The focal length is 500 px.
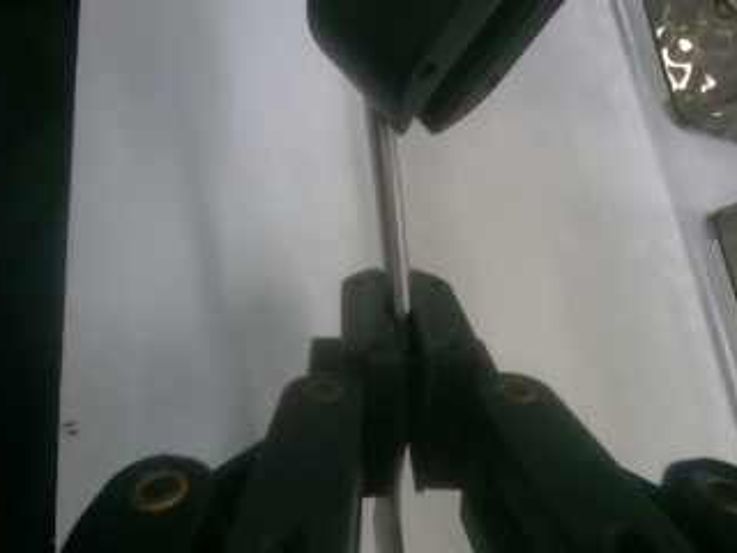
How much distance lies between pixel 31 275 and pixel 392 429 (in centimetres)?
8.5

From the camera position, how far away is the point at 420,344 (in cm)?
7.8

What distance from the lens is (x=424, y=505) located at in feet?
0.434

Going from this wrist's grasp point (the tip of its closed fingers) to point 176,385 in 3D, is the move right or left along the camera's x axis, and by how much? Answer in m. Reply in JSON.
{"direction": "left", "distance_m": 0.048}

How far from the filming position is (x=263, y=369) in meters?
0.122

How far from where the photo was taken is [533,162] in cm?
19.4

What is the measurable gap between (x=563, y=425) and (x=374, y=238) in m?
0.095

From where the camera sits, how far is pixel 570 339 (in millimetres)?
177

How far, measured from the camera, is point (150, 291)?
11.4 centimetres

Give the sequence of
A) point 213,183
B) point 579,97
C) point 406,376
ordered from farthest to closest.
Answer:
point 579,97 > point 213,183 > point 406,376

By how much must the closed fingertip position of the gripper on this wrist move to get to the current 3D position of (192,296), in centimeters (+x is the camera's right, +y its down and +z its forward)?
(-4.6, -0.2, 0.6)

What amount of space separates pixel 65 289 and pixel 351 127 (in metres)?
0.093

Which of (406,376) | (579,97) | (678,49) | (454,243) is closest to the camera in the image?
(406,376)

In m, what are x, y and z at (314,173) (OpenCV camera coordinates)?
(-0.016, -0.030, 0.145)

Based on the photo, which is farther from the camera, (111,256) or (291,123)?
(291,123)

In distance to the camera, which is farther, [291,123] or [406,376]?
[291,123]

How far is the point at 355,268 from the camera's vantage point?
14.3 centimetres

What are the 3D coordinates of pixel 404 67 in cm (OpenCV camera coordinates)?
(0.4, -2.6, 6.3)

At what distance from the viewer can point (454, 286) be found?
15.9 centimetres

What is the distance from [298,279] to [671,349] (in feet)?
0.520

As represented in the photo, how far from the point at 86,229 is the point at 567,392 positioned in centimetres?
15.2

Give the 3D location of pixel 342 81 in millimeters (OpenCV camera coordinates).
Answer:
(-9, -62, 160)

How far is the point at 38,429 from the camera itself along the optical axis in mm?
97

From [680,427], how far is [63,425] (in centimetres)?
20.5

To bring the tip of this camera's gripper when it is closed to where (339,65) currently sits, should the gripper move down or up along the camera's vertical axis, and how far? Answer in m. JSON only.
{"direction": "up", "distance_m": 0.037}

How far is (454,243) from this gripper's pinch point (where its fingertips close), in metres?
0.059

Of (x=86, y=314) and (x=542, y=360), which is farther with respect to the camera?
(x=542, y=360)
